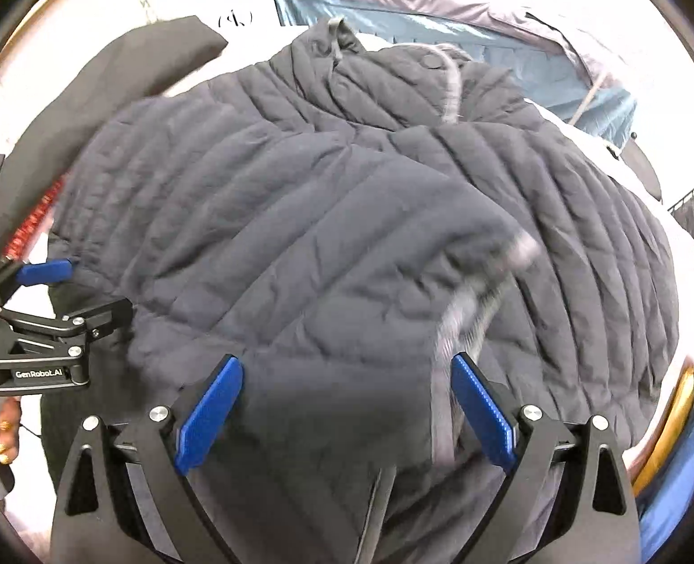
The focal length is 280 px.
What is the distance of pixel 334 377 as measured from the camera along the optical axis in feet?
0.365

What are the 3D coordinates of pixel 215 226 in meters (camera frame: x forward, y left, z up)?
(0.127, 0.068, 0.029)

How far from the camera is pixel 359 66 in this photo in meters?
0.151

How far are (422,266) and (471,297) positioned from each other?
0.025 m

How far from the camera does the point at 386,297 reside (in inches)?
4.46

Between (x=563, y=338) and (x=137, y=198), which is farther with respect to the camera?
(x=137, y=198)

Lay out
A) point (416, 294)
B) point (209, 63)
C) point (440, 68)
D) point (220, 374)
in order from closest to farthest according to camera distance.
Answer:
point (220, 374), point (416, 294), point (440, 68), point (209, 63)

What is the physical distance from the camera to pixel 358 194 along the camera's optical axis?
0.121m

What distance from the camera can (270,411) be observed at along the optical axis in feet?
0.359

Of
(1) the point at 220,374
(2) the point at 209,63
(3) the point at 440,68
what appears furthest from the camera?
(2) the point at 209,63

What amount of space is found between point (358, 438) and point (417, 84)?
0.675 ft

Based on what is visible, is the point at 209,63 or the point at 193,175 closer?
the point at 193,175

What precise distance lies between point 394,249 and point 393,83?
0.123 meters

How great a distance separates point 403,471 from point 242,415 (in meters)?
0.078

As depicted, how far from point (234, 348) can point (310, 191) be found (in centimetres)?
8.4

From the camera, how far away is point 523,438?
5.7 cm

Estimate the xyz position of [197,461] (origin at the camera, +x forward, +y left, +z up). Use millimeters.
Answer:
(60, 44, -54)

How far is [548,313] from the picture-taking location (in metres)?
0.107

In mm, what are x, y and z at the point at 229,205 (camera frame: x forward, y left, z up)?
(127, 60, 39)

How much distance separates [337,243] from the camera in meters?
0.119

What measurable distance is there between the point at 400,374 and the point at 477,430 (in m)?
0.041

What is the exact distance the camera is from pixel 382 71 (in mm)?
148

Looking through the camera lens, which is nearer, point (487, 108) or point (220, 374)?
point (220, 374)
